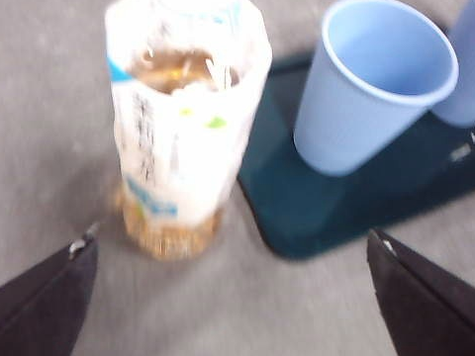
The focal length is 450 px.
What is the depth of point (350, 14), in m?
0.289
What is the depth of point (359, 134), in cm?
28.3
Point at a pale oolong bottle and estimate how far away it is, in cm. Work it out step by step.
Position in the image: (188, 44)
Edge pixels: (111, 85), (267, 70)
Size in pixels = √((267 - 111)² + (85 - 70)²) = 157 px
Actual size ≈ 5.8 cm
Distance = focal length · actual size / size in pixels = 450 · 5.8 / 157 = 16.6 cm
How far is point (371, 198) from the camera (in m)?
0.336
